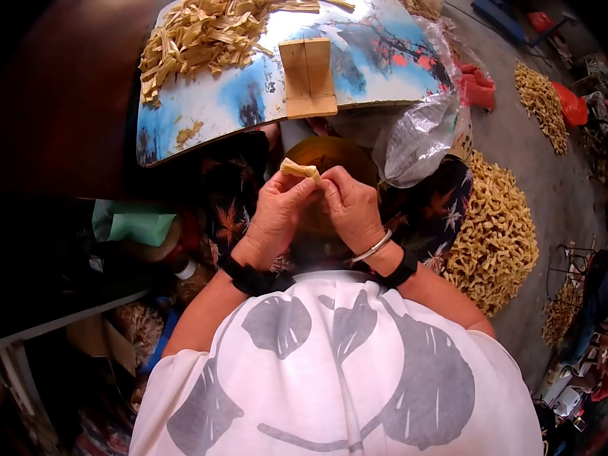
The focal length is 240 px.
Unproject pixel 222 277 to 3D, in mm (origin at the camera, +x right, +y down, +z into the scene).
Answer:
(-108, 65, 293)

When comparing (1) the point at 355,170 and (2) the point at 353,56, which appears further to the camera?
(1) the point at 355,170

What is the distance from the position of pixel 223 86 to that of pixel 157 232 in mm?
494

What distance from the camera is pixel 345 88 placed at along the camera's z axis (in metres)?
0.32

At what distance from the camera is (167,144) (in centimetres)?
33.4

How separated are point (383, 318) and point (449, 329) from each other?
76 mm

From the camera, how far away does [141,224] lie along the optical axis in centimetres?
58.0

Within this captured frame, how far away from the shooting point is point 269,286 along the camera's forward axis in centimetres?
32.8

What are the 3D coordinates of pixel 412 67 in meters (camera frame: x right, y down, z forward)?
(0.188, -0.291, 0.310)

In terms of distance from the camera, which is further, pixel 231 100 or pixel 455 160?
pixel 455 160

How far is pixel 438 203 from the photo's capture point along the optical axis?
0.39 m

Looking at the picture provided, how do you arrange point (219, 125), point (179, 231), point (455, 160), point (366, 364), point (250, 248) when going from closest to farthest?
1. point (366, 364)
2. point (250, 248)
3. point (219, 125)
4. point (455, 160)
5. point (179, 231)

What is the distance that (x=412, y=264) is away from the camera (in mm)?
285

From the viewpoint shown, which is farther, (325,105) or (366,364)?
(325,105)

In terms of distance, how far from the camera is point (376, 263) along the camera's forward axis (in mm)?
299

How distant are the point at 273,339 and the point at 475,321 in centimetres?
28.2

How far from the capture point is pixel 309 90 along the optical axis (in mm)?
307

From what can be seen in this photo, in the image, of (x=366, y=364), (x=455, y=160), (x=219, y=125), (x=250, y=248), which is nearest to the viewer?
(x=366, y=364)

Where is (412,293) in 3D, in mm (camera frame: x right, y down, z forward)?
(146, 86, 283)

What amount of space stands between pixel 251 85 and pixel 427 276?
39.4 cm

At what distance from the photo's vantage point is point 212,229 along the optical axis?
406 mm

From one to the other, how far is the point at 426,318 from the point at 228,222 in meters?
0.33

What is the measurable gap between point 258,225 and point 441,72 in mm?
421
